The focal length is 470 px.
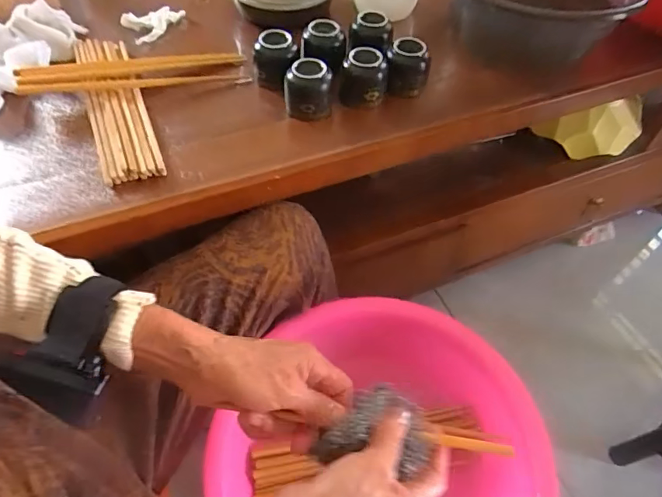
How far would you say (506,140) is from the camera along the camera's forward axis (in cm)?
80.3

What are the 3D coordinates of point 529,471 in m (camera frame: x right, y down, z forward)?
(0.183, 0.206, 0.435)

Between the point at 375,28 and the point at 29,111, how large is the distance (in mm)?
404

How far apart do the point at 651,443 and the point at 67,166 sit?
0.838 metres

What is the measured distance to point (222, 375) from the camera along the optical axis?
30.9 cm

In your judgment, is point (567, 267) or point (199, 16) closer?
point (199, 16)

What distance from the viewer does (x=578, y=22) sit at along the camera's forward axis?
0.509 m

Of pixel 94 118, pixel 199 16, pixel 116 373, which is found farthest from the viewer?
pixel 199 16

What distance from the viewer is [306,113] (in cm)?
51.5

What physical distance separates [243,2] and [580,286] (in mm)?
893

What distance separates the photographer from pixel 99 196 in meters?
0.439

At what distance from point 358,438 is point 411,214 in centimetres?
44.5

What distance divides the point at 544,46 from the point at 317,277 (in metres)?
0.380

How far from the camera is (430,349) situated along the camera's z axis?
510mm

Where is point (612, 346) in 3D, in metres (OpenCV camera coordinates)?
(0.527, 0.184, 0.880)

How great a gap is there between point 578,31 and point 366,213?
1.137 feet

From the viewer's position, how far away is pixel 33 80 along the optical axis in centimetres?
49.1

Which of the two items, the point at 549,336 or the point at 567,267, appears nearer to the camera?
the point at 549,336

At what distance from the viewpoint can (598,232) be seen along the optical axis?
1032 mm

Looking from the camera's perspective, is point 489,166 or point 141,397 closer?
point 141,397

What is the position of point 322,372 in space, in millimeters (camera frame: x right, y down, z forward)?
(-7, 90, 342)

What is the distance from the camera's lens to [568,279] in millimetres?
1027

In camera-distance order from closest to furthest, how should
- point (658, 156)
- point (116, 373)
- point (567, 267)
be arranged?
point (116, 373)
point (658, 156)
point (567, 267)
